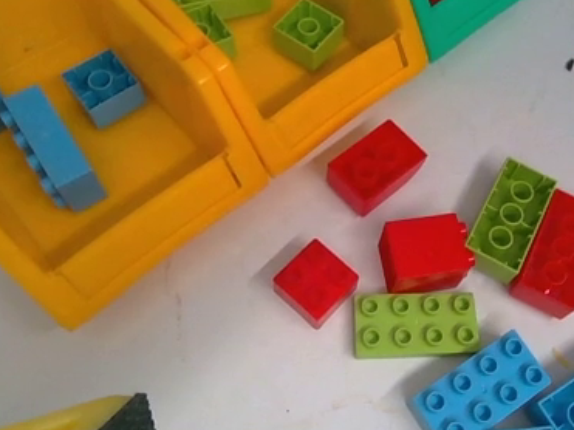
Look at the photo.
Of the small lime green brick near (310,30) and the blue lego near (502,376), the more remote from the camera is the small lime green brick.
